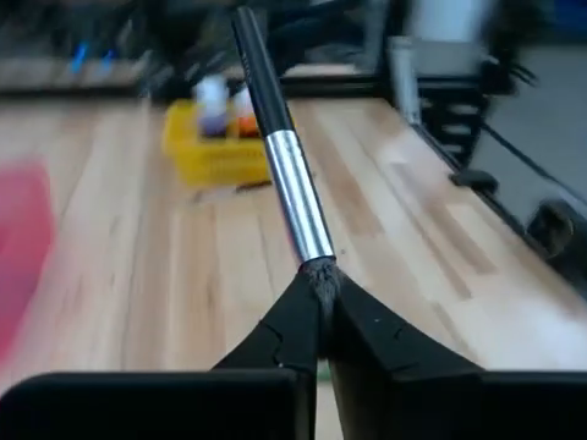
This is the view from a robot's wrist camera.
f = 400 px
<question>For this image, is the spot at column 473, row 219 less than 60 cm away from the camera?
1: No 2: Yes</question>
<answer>2</answer>
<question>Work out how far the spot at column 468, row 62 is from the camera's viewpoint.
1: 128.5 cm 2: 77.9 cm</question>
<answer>2</answer>
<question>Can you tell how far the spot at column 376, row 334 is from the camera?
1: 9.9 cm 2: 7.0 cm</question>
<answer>2</answer>
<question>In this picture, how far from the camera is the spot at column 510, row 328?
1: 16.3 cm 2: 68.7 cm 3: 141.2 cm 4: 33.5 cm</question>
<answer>4</answer>
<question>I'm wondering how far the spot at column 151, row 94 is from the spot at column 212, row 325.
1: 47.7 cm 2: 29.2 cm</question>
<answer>1</answer>
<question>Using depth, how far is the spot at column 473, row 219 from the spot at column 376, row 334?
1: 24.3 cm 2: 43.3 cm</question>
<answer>2</answer>
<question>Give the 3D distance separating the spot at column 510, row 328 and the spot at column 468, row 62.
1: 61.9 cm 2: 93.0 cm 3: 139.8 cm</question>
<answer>1</answer>
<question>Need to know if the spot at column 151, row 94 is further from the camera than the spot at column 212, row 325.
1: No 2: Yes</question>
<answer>2</answer>
